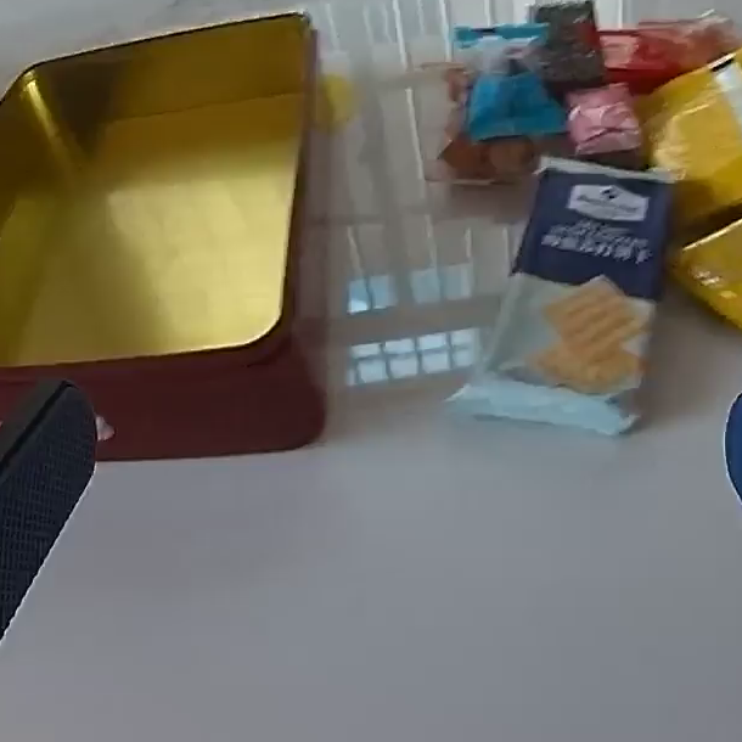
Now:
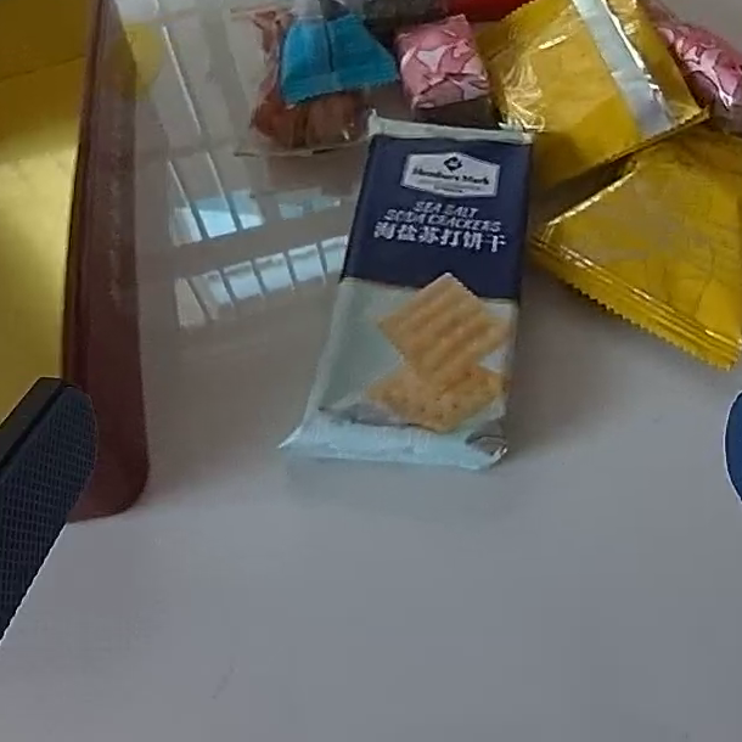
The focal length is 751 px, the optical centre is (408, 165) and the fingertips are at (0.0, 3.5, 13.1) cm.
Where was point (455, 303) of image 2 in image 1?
[606, 298]
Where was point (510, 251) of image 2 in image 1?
[653, 263]
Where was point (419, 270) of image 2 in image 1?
[577, 272]
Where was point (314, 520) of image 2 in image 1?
[470, 463]
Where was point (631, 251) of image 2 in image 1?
out of view
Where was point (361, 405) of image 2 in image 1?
[522, 368]
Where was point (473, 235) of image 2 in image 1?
[624, 248]
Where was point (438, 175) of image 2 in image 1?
[597, 202]
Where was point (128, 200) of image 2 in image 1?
[325, 208]
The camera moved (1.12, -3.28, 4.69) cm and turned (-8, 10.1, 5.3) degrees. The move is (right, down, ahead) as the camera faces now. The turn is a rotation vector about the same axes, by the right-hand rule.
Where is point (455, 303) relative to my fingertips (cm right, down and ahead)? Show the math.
In image 1: (606, 298)
Lens distortion: small
Without the rotation = (606, 298) rotated by (8, -10.1, -5.3) degrees = (474, 177)
Disparity in y = 177 − 303 = -126 px
Pixels from centre = 177 − 165 = 12 px
Depth = (focal length × move down − pixels from centre × move ahead) / disparity = (751 × (-3.28) − 12 × 4.69) / (-126) = (-2463.28 − 56.28) / (-126) = -2519.56 / (-126) = 20.0 cm
Right of the camera = (x − centre x) × depth / focal length = (455 − 408) × 20.0 / 751 = 1.3 cm
Down from the camera = (y − centre y) × depth / focal length = (303 − 165) × 20.0 / 751 = 3.7 cm
From the fingertips = (right, down, depth) − fingertips = (1.3, 3.7, 20.0) − (0.0, 3.5, 13.1) = (1.3, 0.2, 6.9) cm
Is that point where the fingertips would close? no
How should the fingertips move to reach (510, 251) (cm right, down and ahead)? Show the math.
In image 1: (653, 263)
Lens distortion: small
Without the rotation = (653, 263) rotated by (8, -10.1, -5.3) degrees = (515, 140)
Disparity in y = 140 − 251 = -111 px
Pixels from centre = 140 − 165 = -25 px
Depth = (focal length × move down − pixels from centre × move ahead) / disparity = (751 × (-3.28) − (-25) × 4.69) / (-111) = (-2463.28 − (-117.25)) / (-111) = -2346.03 / (-111) = 21.1 cm
Right of the camera = (x − centre x) × depth / focal length = (510 − 408) × 21.1 / 751 = 2.9 cm
Down from the camera = (y − centre y) × depth / focal length = (251 − 165) × 21.1 / 751 = 2.4 cm
From the fingertips = (right, down, depth) − fingertips = (2.9, 2.4, 21.1) − (0.0, 3.5, 13.1) = (2.9, -1.1, 8.0) cm
Is that point where the fingertips would close? no
